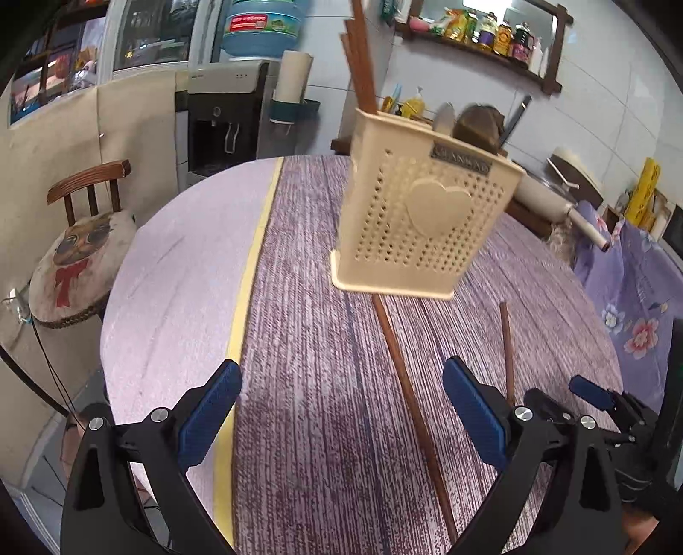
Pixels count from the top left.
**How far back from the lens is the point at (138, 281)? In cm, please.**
19.7 cm

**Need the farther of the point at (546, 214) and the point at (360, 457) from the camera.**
the point at (546, 214)

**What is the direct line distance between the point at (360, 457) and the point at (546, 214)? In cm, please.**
87.2 cm

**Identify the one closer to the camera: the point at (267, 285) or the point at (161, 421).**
the point at (161, 421)

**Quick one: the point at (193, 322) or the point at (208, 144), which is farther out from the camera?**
the point at (208, 144)

